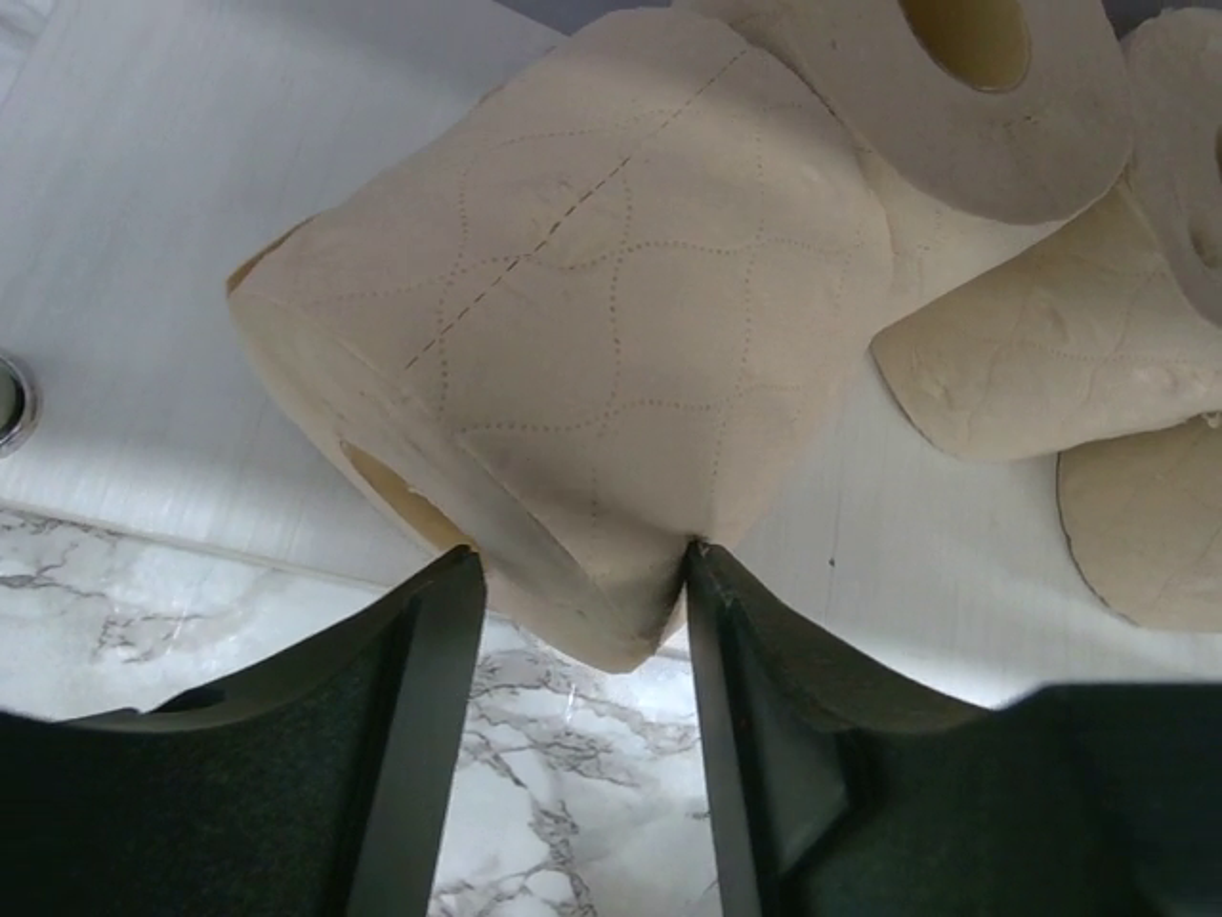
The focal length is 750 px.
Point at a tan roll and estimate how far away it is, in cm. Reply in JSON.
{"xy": [566, 342], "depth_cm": 12.7}
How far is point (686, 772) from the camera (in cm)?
29.0
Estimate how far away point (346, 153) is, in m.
0.224
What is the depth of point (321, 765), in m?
0.069
